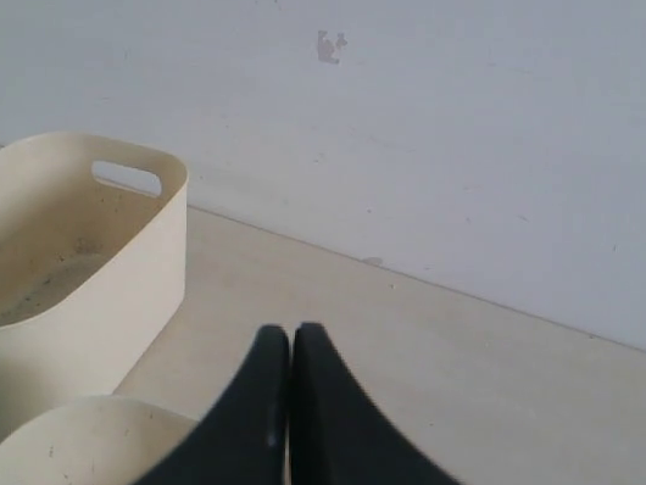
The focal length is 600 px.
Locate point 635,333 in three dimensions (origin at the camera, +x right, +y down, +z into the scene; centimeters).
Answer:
(28.5, 8.2, 57.5)

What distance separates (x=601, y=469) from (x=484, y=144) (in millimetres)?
267

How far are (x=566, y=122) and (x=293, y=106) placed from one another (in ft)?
0.785

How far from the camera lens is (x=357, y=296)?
0.604m

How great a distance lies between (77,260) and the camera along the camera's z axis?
23.76 inches

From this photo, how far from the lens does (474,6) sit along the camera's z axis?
1.503 ft

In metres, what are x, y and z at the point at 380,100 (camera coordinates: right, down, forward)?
(0.052, -0.127, 0.532)

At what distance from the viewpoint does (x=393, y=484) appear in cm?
6.9

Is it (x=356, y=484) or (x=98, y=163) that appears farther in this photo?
(x=98, y=163)

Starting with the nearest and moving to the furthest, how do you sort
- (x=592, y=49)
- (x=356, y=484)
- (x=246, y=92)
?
(x=356, y=484) < (x=592, y=49) < (x=246, y=92)

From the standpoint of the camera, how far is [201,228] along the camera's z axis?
0.675 metres

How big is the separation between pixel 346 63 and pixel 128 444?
1.150 ft

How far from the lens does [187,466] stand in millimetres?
71

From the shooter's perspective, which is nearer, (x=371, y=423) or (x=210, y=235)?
(x=371, y=423)

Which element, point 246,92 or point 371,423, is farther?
point 246,92

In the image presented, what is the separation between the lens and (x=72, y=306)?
1.228 ft

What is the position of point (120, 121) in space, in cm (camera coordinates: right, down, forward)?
(-23.0, -13.7, 66.6)

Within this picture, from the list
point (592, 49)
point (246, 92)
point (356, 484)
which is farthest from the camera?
point (246, 92)

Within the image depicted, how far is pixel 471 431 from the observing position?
1.605 ft

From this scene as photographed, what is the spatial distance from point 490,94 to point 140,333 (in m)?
0.343

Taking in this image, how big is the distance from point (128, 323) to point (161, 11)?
30.3cm

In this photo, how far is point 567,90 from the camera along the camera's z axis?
1.546 feet
